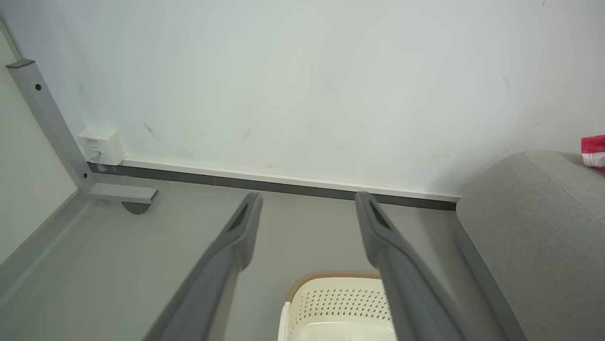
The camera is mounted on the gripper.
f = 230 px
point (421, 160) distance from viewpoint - 0.703 m
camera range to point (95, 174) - 0.717 m
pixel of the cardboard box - cardboard box not found
